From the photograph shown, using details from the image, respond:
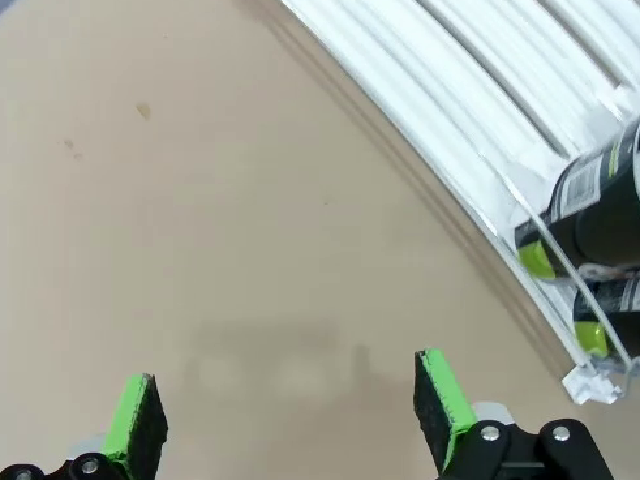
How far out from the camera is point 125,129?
0.923ft

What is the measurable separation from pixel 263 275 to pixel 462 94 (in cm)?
15.8

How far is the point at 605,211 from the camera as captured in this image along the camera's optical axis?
0.480ft

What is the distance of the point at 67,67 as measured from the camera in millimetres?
292

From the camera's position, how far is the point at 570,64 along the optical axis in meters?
0.264

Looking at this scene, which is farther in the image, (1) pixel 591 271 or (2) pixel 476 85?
(2) pixel 476 85

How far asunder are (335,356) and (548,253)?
125 millimetres

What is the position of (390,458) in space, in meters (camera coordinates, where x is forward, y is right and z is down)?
(0.248, 0.041, 0.124)

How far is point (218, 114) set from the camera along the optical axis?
27.9 centimetres

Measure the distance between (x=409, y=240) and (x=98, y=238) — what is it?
18.9 cm

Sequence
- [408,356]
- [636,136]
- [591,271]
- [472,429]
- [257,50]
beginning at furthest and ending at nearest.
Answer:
[257,50] → [408,356] → [591,271] → [636,136] → [472,429]

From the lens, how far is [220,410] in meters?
0.256

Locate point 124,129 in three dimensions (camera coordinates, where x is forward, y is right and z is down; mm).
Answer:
(281, -126, -71)

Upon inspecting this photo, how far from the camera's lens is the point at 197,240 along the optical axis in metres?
0.269

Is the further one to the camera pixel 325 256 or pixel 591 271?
pixel 325 256

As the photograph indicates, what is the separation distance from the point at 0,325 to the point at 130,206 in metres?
0.131

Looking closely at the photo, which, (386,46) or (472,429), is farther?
(386,46)

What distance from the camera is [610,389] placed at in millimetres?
214

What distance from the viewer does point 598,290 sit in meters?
0.203

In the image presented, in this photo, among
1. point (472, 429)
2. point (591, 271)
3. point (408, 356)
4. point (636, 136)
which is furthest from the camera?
point (408, 356)

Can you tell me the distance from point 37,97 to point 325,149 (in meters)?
0.215

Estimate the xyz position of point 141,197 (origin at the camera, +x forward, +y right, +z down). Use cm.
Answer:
(27.5, -10.9, -2.6)

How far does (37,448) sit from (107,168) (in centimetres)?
19.6
